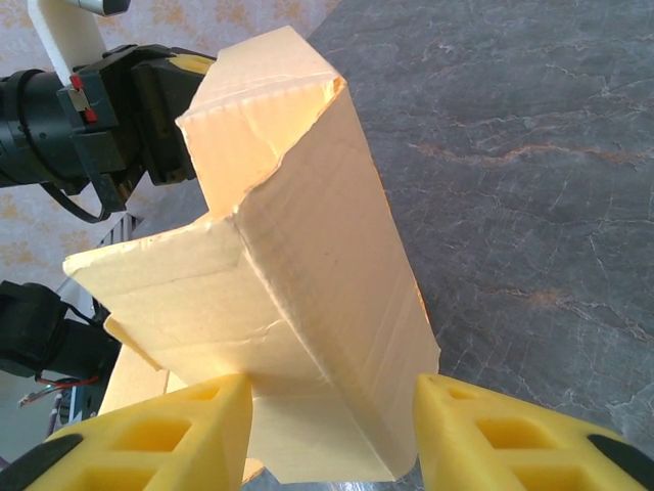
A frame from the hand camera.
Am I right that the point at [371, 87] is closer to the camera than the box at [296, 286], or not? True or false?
False
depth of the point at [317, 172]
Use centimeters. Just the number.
8.1
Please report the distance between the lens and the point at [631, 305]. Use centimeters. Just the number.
20.1
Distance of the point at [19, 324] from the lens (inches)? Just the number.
16.3
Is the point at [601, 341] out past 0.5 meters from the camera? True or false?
False
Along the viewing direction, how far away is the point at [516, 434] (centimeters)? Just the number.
7.2
